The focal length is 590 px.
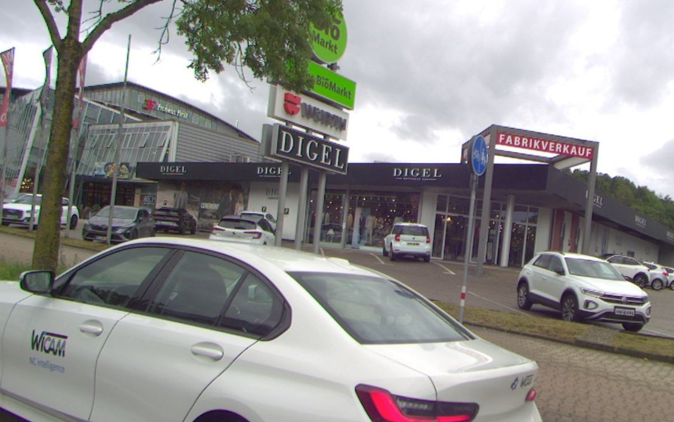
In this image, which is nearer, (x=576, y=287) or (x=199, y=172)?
(x=576, y=287)

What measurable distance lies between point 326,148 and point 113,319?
15.1m

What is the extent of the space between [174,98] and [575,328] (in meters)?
80.5

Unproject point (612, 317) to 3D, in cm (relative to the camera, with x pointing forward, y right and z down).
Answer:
(1157, 577, 212)

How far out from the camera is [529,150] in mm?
23367

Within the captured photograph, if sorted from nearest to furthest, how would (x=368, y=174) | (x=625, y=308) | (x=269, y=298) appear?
(x=269, y=298) < (x=625, y=308) < (x=368, y=174)

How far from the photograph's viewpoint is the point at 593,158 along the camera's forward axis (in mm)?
23515

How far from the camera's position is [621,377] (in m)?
7.81

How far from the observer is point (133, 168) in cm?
4956

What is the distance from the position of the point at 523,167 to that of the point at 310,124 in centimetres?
1106

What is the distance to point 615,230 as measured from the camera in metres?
38.8

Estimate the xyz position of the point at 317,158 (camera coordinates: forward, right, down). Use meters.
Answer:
(18.14, -0.52, -1.48)

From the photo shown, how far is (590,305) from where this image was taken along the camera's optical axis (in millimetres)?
11584

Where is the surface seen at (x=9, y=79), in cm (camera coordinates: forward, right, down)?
(2699, -1309, -505)

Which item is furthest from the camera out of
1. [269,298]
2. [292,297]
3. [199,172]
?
[199,172]

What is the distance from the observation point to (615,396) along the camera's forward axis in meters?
6.74

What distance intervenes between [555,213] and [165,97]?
6515 centimetres

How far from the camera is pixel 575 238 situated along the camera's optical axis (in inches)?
1290

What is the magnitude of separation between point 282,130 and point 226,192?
23.9 meters

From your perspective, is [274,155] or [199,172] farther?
[199,172]

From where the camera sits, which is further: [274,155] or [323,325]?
[274,155]

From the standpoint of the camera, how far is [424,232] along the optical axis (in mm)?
25702

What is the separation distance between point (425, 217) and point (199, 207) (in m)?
18.2
